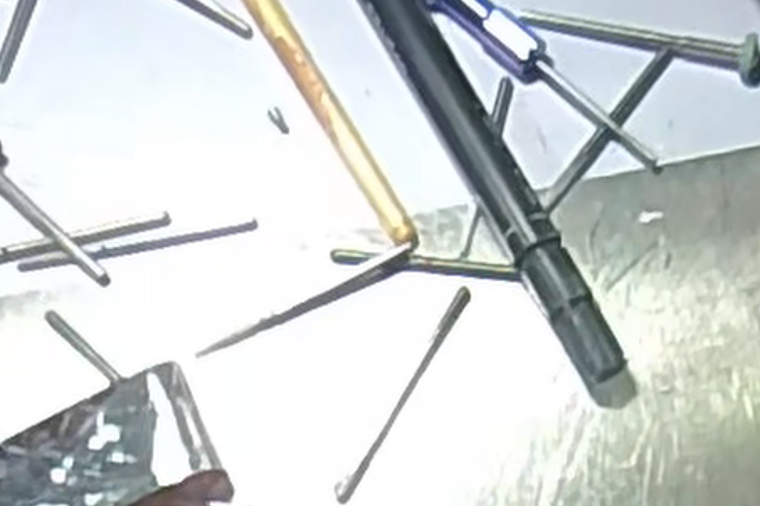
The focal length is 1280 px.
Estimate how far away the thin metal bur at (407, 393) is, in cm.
22.4
